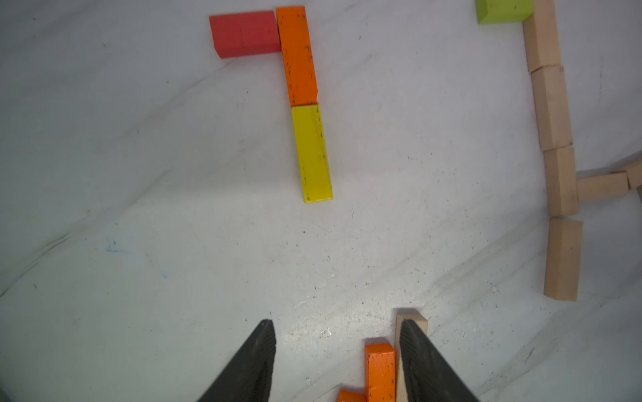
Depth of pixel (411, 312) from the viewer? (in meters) That's 0.251 meters.
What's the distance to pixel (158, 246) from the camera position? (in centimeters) Looks like 21.3 centimeters.
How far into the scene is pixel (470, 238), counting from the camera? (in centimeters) 26.1 centimeters from the camera.
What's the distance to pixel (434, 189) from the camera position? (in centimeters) 25.3 centimeters.
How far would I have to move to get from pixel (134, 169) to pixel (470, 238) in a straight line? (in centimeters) Roughly 35.4 centimeters.
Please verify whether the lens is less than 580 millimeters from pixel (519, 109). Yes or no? yes
